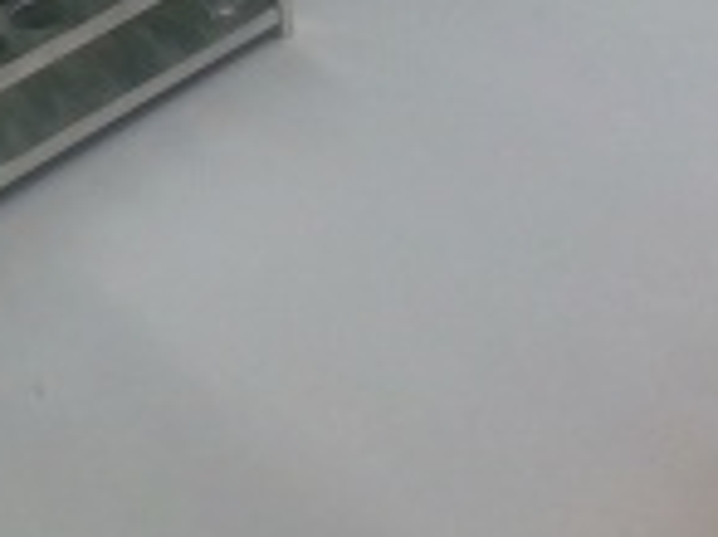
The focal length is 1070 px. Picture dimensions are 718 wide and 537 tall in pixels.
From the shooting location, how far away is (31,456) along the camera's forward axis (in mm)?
239

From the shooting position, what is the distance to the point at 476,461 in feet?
0.783

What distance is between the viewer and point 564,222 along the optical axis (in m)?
0.295

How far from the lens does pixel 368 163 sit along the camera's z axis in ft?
1.037

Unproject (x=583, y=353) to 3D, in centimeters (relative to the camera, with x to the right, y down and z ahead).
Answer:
(5.1, 2.0, 26.1)

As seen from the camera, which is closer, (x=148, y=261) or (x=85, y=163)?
(x=148, y=261)

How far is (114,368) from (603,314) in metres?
0.119

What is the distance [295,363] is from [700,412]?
0.294ft

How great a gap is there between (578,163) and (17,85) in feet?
0.529

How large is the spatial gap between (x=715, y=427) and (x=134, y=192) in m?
0.165

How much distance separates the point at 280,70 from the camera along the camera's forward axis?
35.4 cm

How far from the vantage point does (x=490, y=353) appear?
262 mm

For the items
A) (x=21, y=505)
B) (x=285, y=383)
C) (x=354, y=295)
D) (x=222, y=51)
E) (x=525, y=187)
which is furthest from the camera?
(x=222, y=51)

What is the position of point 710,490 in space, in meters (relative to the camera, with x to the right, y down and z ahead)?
(0.070, 0.045, 0.233)

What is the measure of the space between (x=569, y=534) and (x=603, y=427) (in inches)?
1.17

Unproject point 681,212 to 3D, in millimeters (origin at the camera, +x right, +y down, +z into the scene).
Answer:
(82, -15, 297)

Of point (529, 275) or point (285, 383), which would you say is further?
point (529, 275)

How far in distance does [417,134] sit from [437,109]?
0.043 ft

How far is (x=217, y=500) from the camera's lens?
230 mm

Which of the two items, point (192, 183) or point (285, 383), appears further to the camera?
point (192, 183)

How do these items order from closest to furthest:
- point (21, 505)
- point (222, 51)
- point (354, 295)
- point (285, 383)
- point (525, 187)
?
point (21, 505)
point (285, 383)
point (354, 295)
point (525, 187)
point (222, 51)

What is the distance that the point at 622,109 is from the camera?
1.084 feet

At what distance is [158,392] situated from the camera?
0.830ft
